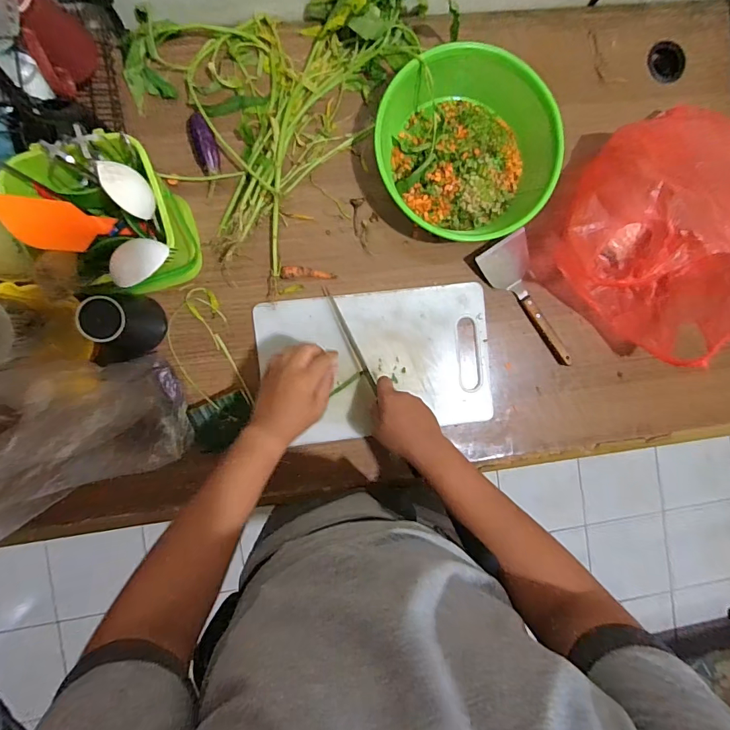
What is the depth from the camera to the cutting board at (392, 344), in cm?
67.8
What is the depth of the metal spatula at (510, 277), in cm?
68.6
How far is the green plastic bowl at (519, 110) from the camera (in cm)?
63.8
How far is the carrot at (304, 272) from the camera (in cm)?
65.5
